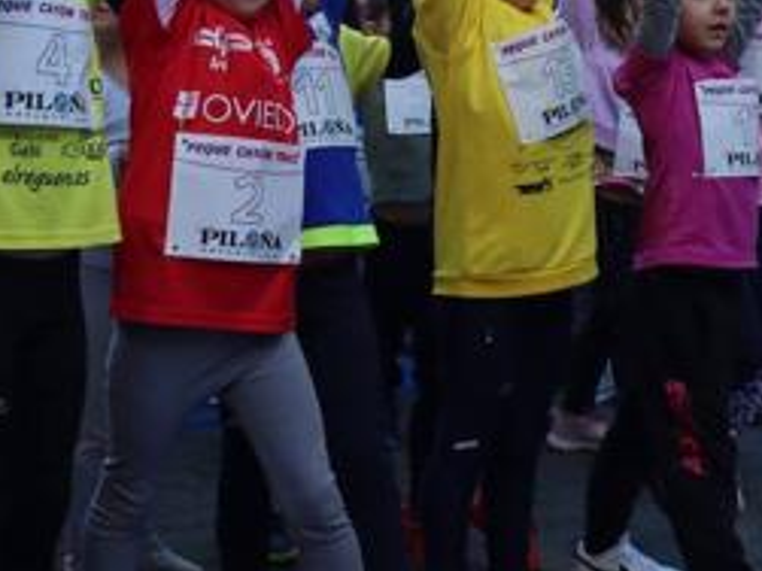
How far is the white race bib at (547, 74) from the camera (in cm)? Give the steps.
Edge pixels: (526, 31), (560, 136)
Actual size ≈ 25.1 cm
Apparent size = √((560 - 526)² + (136 - 31)²) = 110 px
Focal length ≈ 1710 px
Distance from the camera = focal length · actual size / apparent size = 1710 · 25.1 / 110 = 390.2 cm
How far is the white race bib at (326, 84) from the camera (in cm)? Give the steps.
Edge pixels: (321, 32), (344, 148)
Actual size ≈ 27.3 cm
Apparent size = √((344 - 321)² + (148 - 32)²) = 118 px
Distance from the camera = focal length · actual size / apparent size = 1710 · 27.3 / 118 = 395.6 cm
